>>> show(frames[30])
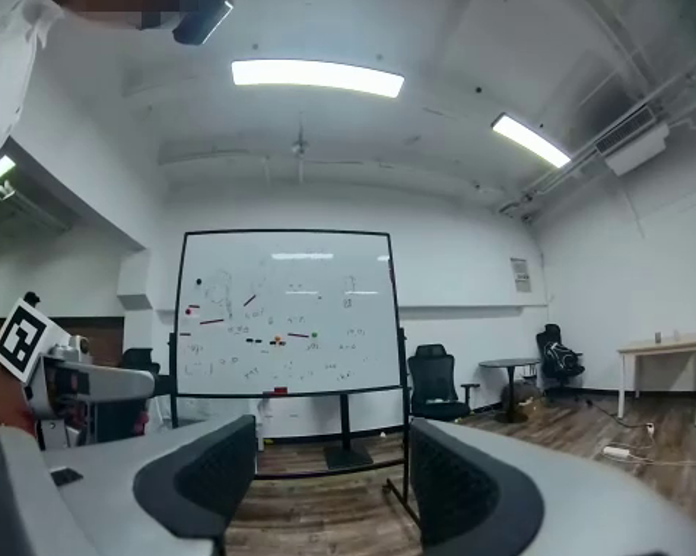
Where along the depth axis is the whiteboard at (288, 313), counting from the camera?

112 cm

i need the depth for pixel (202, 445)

5 cm

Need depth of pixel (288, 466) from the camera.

150 cm

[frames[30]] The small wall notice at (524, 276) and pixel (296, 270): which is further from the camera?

The small wall notice at (524, 276)

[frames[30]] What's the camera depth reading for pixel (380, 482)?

126 cm

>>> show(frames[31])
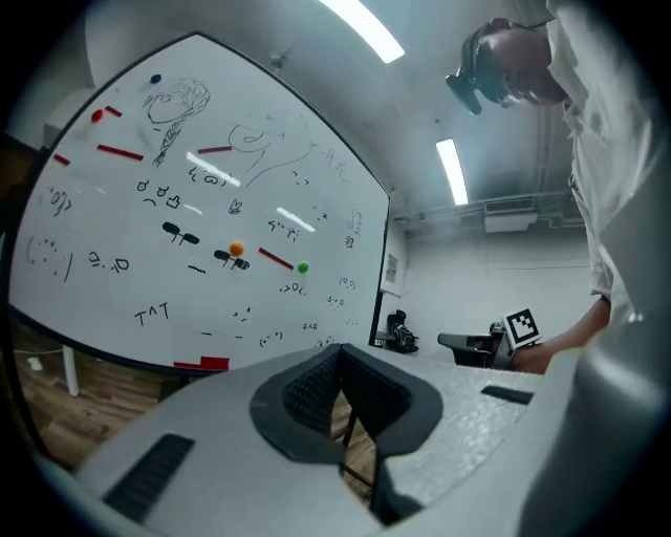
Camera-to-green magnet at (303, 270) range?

47 cm

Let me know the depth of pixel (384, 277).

320 cm

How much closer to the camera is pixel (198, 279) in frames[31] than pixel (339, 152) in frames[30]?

223 cm

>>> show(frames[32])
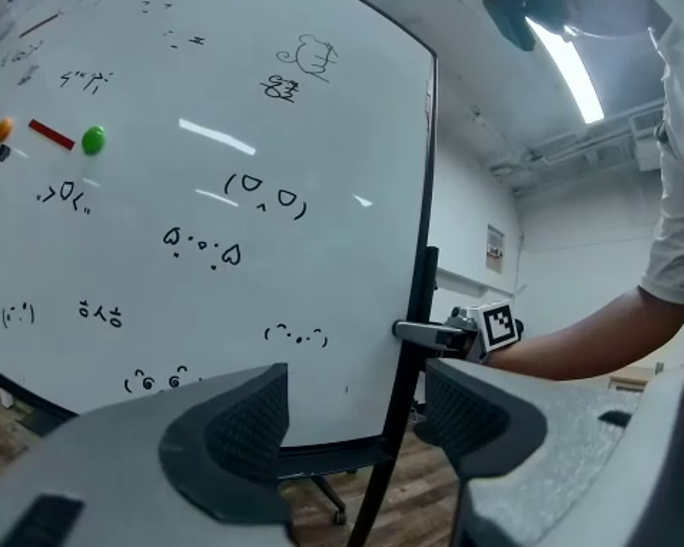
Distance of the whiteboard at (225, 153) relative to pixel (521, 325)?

348 cm

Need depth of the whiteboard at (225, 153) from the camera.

22 cm

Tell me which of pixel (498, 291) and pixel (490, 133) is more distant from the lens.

Pixel (498, 291)

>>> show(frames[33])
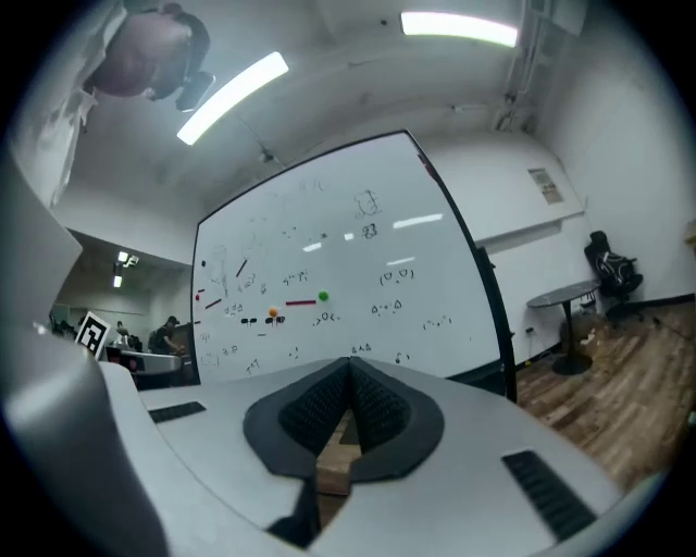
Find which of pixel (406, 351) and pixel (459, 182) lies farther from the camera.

Pixel (459, 182)

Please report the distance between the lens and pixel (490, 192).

150 cm

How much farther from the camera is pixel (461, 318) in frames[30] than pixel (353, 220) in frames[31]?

216 cm

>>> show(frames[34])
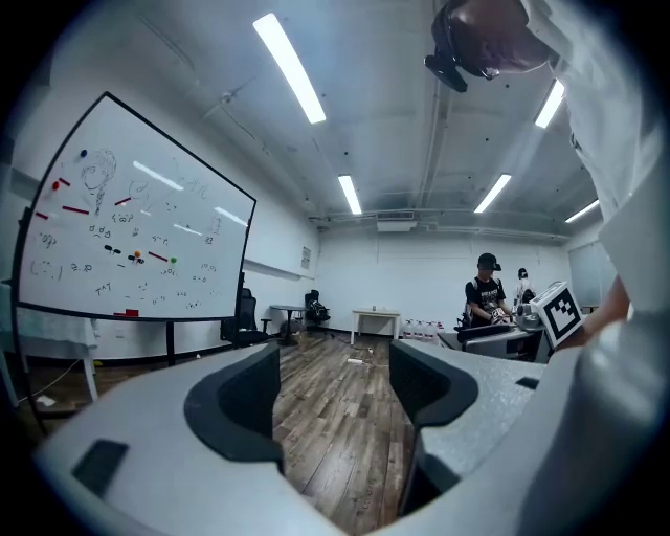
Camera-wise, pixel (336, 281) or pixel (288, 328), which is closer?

Pixel (288, 328)

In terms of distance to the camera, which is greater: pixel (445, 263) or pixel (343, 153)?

Pixel (445, 263)

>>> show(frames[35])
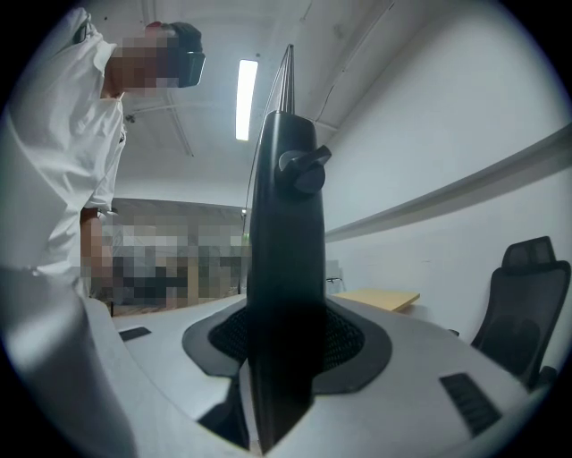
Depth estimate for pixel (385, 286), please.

117 cm

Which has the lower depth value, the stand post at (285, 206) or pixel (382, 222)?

The stand post at (285, 206)

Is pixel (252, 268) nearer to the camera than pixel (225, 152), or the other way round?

Pixel (252, 268)

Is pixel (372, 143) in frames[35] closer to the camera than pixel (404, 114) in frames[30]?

Yes

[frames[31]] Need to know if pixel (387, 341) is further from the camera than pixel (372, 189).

Yes

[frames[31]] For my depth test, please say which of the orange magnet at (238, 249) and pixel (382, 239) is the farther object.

Pixel (382, 239)

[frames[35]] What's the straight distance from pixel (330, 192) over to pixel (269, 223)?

234 cm

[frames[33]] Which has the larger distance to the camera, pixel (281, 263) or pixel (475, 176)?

Pixel (475, 176)

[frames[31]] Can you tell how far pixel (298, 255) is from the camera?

46 cm

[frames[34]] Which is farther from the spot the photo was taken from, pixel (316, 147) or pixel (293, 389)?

Pixel (316, 147)

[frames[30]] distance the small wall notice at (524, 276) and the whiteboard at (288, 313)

395 cm

